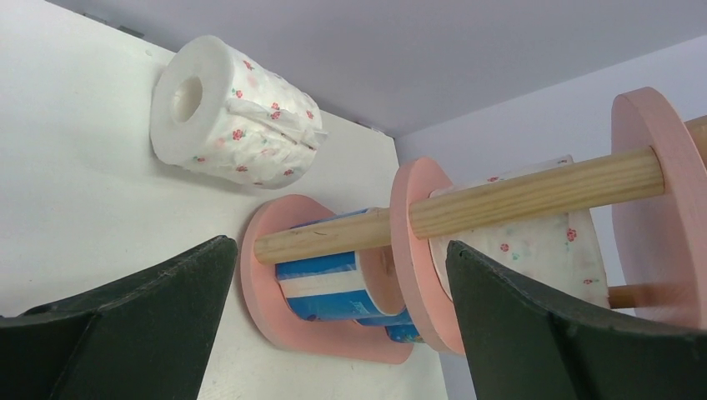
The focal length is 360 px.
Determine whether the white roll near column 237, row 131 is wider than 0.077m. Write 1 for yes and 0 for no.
1
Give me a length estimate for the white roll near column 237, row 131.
~0.153m.
